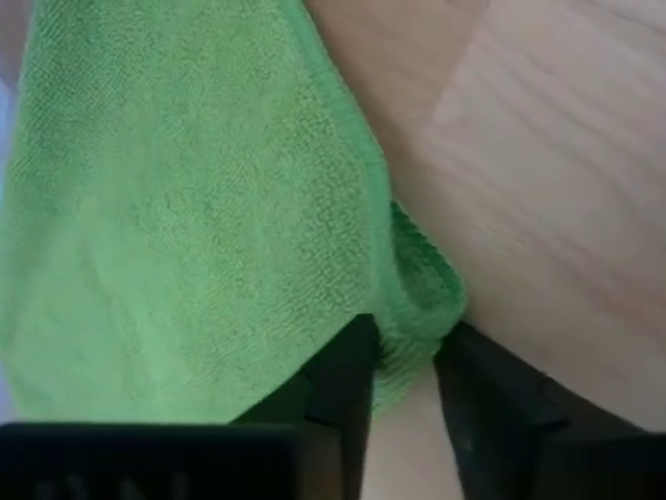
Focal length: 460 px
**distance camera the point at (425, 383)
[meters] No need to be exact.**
That's 0.11 m.

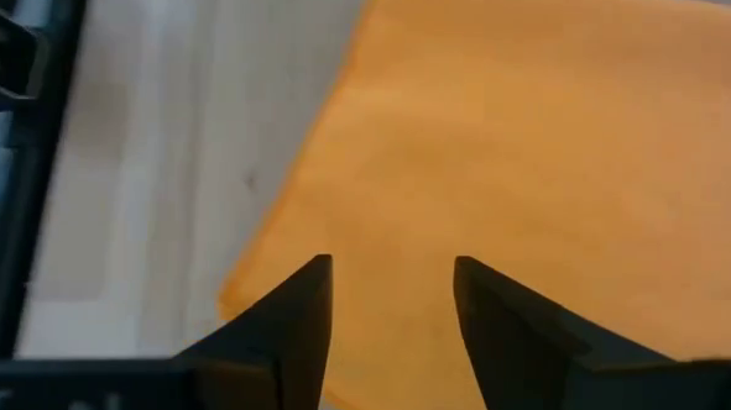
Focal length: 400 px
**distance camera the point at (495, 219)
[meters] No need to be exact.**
That's 0.16 m.

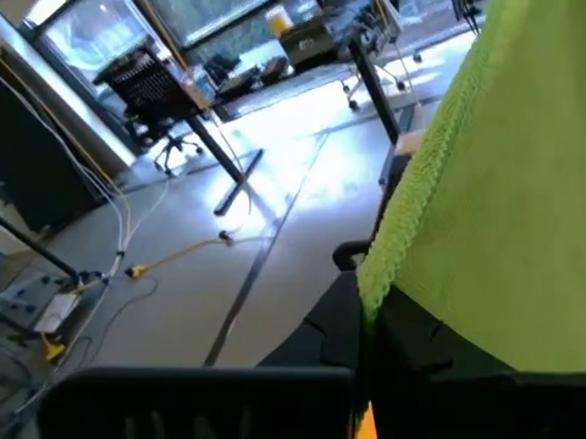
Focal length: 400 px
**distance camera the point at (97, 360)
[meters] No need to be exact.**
That's 2.39 m.

